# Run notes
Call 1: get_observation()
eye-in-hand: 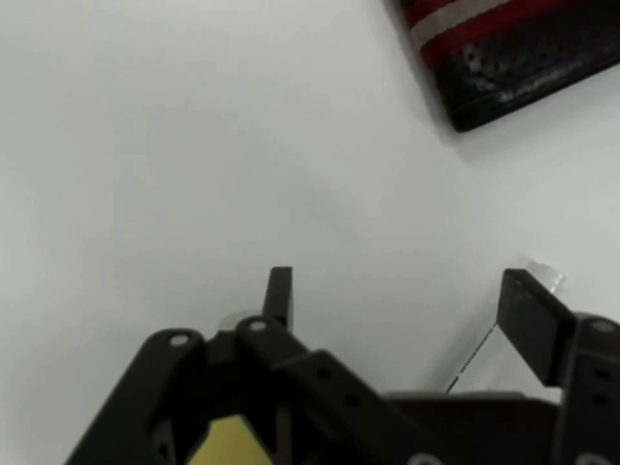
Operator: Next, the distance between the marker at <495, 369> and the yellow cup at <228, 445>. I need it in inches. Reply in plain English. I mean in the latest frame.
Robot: About 5.2 inches.
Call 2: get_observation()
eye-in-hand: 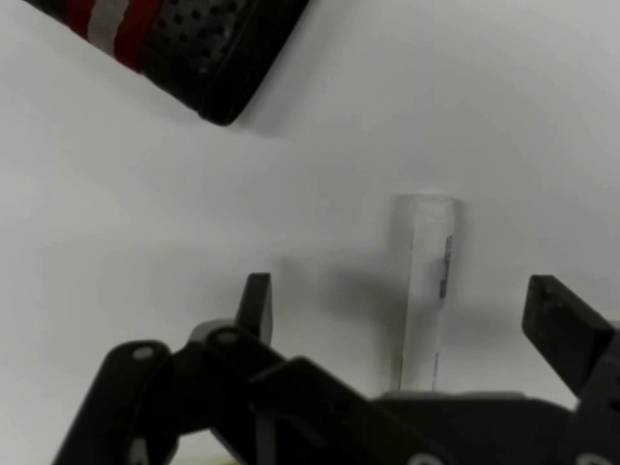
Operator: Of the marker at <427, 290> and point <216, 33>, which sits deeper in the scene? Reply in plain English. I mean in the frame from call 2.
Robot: That would be the marker at <427, 290>.
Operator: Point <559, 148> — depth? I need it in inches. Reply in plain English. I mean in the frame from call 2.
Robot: I'd estimate 7.0 inches.
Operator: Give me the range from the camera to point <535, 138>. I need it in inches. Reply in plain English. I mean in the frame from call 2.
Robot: I'd say 6.9 inches.
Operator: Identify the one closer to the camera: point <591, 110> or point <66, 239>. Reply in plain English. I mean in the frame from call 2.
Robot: Point <591, 110> is in front.
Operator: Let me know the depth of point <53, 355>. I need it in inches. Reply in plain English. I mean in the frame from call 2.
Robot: About 8.6 inches.
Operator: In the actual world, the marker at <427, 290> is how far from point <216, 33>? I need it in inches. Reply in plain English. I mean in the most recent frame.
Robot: Best guess: 5.0 inches.
